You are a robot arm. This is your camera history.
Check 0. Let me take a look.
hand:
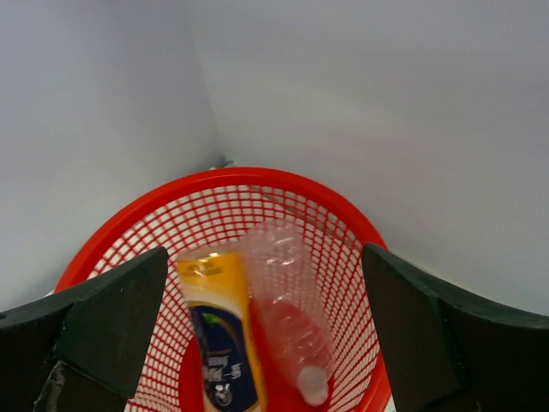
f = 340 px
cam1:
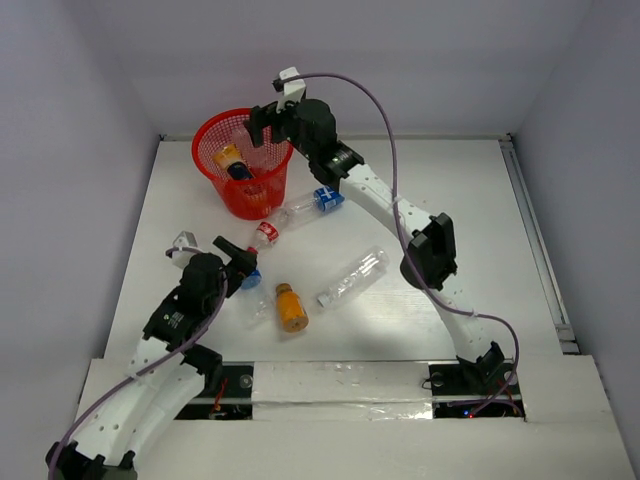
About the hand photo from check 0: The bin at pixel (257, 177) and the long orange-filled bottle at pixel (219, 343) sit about 15.9 centimetres from each other.
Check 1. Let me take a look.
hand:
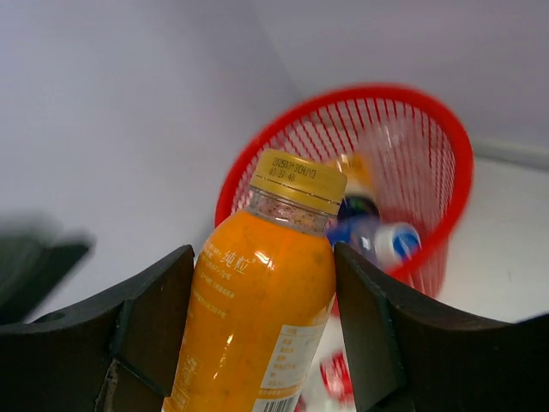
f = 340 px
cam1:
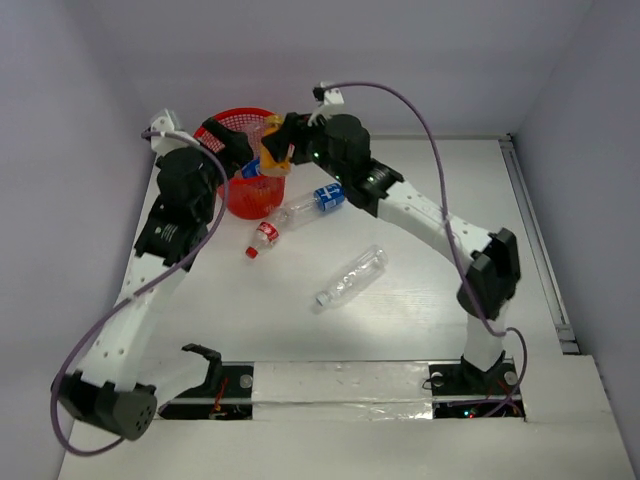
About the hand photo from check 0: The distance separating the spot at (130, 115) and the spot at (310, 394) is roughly 44.5 centimetres.
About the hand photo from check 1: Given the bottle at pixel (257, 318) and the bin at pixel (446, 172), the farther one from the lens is the bin.
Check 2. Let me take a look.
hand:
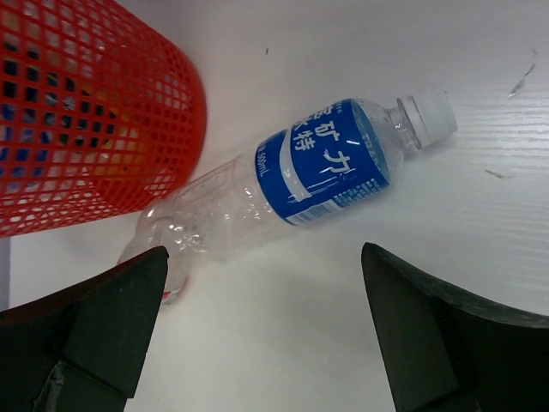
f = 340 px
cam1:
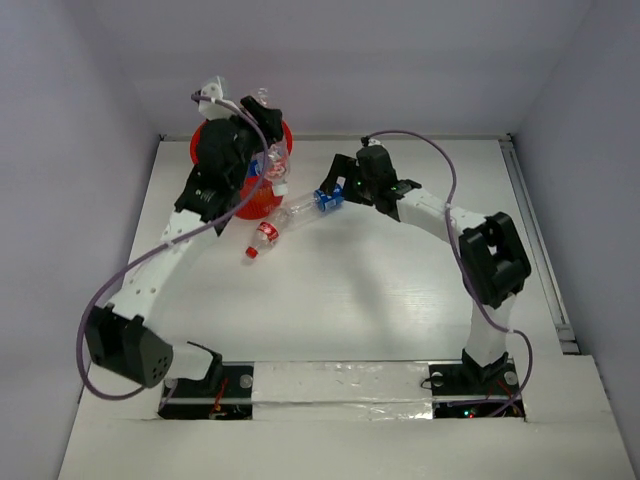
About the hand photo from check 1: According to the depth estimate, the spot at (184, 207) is 64.0 centimetres from the camera.
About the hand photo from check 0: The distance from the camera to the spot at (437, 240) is 43.6 centimetres.
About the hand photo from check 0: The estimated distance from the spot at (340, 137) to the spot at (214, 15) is 24.4 centimetres.
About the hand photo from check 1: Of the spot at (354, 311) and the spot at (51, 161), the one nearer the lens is the spot at (354, 311).
